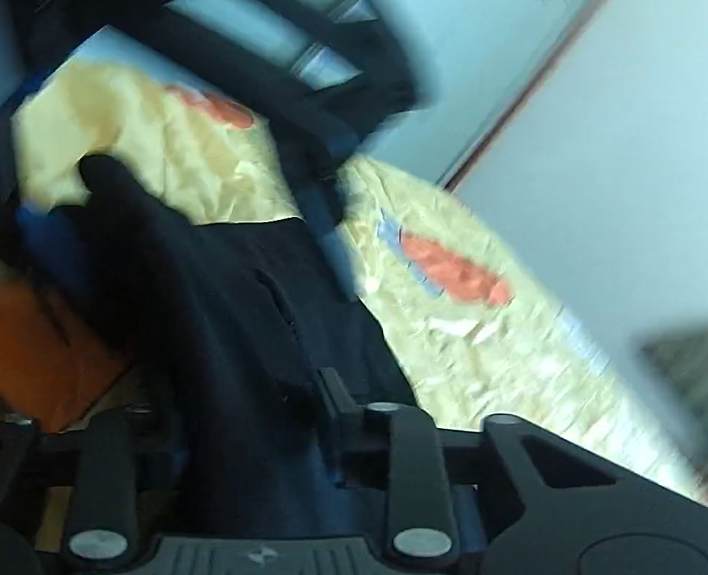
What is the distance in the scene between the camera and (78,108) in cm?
26.5

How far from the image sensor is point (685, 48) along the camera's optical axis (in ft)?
4.14

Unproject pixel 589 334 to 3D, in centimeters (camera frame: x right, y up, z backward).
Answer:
(66.3, -13.5, -144.8)

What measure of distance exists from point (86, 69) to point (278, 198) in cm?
15.3

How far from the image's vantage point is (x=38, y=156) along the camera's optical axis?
21.3 cm

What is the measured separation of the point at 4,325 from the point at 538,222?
154.7cm

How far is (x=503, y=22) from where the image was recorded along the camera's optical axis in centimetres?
122.4

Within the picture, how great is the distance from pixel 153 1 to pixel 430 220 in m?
0.53

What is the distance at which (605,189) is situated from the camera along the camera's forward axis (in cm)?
142.6

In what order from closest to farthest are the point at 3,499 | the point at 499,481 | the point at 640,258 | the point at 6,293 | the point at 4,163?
1. the point at 3,499
2. the point at 499,481
3. the point at 4,163
4. the point at 6,293
5. the point at 640,258

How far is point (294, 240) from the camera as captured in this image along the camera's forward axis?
273mm

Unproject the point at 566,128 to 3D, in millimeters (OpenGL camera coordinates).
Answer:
(631, 446, -1481)

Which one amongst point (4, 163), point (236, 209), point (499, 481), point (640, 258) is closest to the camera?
point (499, 481)

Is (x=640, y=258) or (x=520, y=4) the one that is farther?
(x=640, y=258)

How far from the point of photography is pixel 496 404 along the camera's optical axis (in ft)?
1.22

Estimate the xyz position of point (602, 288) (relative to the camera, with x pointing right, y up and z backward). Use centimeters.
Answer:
(69.4, -1.0, -143.2)

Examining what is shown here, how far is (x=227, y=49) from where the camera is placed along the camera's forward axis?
9.9 centimetres

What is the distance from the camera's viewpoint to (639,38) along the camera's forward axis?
52.56 inches

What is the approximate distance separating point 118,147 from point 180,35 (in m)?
0.19

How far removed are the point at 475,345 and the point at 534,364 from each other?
0.361 feet

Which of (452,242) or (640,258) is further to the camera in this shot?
(640,258)

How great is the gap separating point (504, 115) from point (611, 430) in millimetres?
1222
